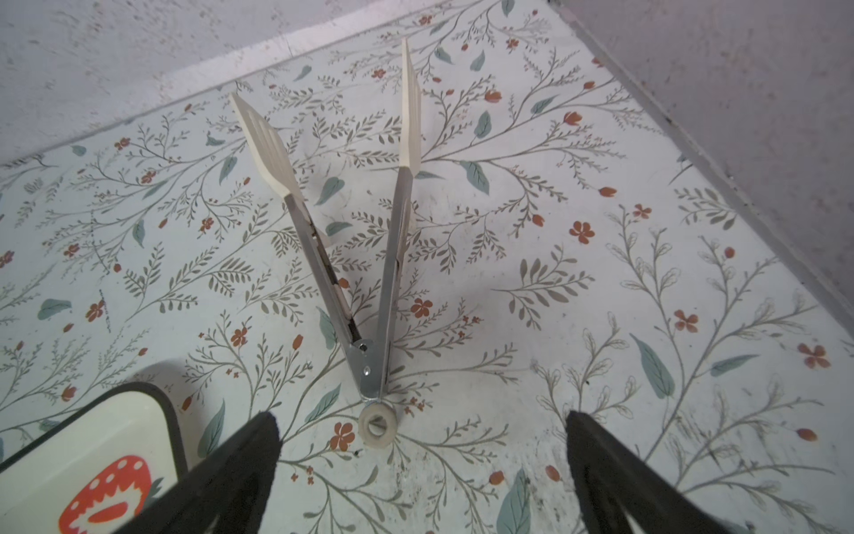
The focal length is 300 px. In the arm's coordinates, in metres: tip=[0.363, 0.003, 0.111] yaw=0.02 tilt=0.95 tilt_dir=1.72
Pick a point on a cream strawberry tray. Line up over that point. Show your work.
Cream strawberry tray: at (99, 468)
Spot straight below the gripper: (448, 427)
Error right in the picture: about -0.228 m
Error up in the picture: about -0.021 m
Picture right, in the arm's axes = (cos(yaw), sin(yaw)) = (cos(0.02), sin(0.02)) = (1.000, 0.020)
Picture up, in the arm's axes = (-sin(yaw), cos(yaw)) = (-0.020, 1.000)
Move = error right * picture right + error up * picture up = -0.228 * (1.000, 0.020) + (-0.021) * (-0.020, 1.000) = (-0.228, -0.026) m
Target = tip + move = (0.363, 0.003) + (-0.228, -0.026) = (0.135, -0.023) m
Length of the move = sqrt((-0.228)^2 + (-0.026)^2) = 0.229 m
Lined up to begin with (within 0.02 m)? 0.229 >= 0.02, so no
